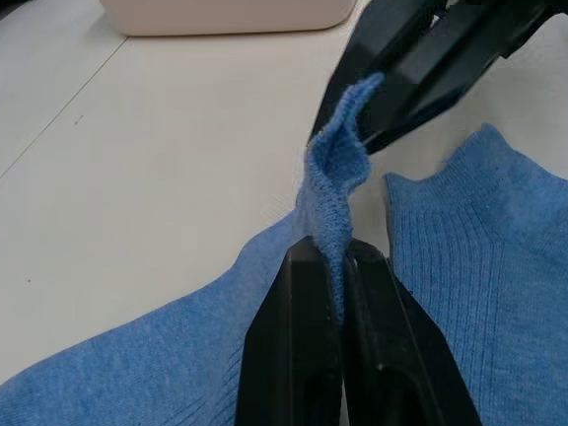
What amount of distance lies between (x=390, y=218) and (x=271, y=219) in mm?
54

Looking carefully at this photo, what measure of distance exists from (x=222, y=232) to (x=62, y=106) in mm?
196

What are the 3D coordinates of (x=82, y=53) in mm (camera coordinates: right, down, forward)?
(-180, -142, 349)

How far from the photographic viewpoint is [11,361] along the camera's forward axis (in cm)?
15.8

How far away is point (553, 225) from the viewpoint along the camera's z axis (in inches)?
5.94

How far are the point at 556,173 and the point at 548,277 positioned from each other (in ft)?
0.207

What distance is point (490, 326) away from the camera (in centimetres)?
12.7

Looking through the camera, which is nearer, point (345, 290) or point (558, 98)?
point (345, 290)

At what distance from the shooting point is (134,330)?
0.154m

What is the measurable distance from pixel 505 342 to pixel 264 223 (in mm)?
106

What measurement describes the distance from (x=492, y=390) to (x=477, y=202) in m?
0.077

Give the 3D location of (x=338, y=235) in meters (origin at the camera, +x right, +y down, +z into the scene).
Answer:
(0.011, 0.005, 0.082)

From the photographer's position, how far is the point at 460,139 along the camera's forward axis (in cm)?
19.8

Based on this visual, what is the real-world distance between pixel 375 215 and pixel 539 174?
0.247 ft

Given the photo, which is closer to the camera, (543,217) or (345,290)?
(345,290)

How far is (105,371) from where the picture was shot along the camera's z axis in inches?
5.67

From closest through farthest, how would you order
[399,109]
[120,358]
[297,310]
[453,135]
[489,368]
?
[297,310]
[399,109]
[489,368]
[120,358]
[453,135]

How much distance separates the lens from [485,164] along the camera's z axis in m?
0.173

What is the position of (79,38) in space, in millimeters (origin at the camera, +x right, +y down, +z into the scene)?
(-195, -166, 372)

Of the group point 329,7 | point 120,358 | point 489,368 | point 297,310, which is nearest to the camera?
point 297,310

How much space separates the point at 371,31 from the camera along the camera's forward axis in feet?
0.332

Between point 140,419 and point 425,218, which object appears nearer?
point 140,419

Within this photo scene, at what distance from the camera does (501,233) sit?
151 millimetres
